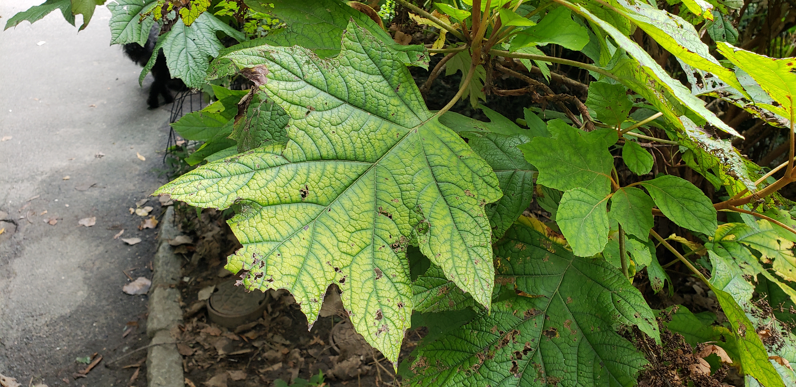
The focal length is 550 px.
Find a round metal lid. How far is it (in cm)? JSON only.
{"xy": [235, 299], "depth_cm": 139.0}
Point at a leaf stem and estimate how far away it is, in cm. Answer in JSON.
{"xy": [553, 60], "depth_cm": 49.9}
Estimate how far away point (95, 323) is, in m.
1.40
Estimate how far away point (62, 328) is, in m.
1.38
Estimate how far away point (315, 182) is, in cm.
43.4
